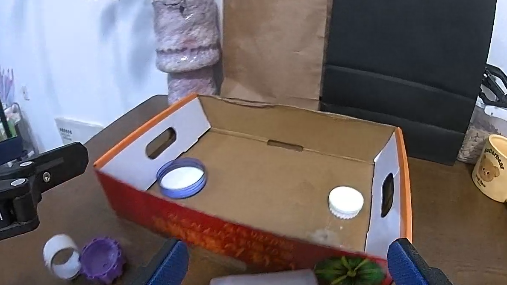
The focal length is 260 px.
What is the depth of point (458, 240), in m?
0.264
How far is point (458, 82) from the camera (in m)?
0.324
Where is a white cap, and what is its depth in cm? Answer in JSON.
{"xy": [346, 202], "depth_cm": 29.3}
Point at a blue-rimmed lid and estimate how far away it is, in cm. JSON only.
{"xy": [181, 178], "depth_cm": 32.4}
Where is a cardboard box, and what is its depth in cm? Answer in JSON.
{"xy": [274, 161], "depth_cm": 37.7}
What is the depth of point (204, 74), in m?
0.474
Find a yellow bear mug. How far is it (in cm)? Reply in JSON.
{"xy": [502, 167], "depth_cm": 29.7}
